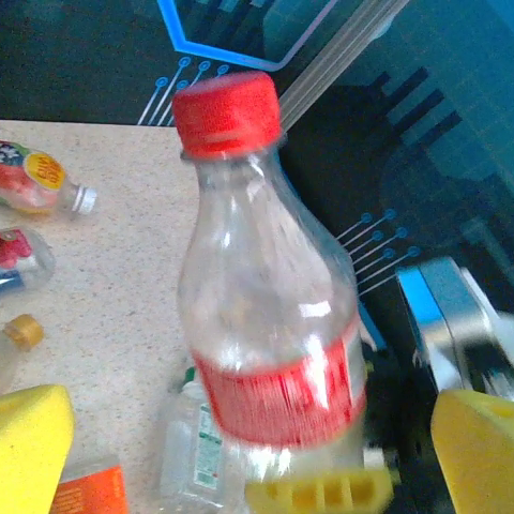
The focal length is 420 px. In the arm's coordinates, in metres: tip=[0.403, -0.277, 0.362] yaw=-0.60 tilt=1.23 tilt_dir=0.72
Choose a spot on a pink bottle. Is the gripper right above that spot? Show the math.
Pink bottle: pixel (0, 171)
Spot straight below the gripper: left of the image
Error right in the image ≈ -0.103 m, ignoring height (the point only appears right of the landing spot because of the viewpoint)
Error up in the image ≈ 0.285 m
Image right, in the arm's axes = (cos(yaw), sin(yaw)) = (cos(-0.60), sin(-0.60)) = (0.825, -0.565)
Image up, in the arm's axes = (-sin(yaw), cos(yaw)) = (0.565, 0.825)
Move = error right × image right + error up × image up = -0.103 × (0.825, -0.565) + 0.285 × (0.565, 0.825) = (0.076, 0.293) m
Target = tip + move = (0.403, -0.277) + (0.076, 0.293) = (0.479, 0.016) m
Length of the move = √(0.076² + 0.293²) = 0.303 m
Lined up (within 0.02 m)? 0.303 ≥ 0.02, so no
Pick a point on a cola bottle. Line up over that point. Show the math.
Cola bottle: pixel (273, 321)
Spot straight below the gripper: left of the image
Error right in the image ≈ 0.024 m
Error up in the image ≈ 0.041 m
Image right, in the arm's axes = (cos(yaw), sin(yaw)) = (cos(-0.60), sin(-0.60)) = (0.825, -0.565)
Image up, in the arm's axes = (-sin(yaw), cos(yaw)) = (0.565, 0.825)
Move = error right × image right + error up × image up = 0.024 × (0.825, -0.565) + 0.041 × (0.565, 0.825) = (0.043, 0.020) m
Target = tip + move = (0.403, -0.277) + (0.043, 0.020) = (0.446, -0.257) m
Length of the move = √(0.043² + 0.020²) = 0.047 m
Already lined up (within 0.02 m)? 0.047 ≥ 0.02, so no
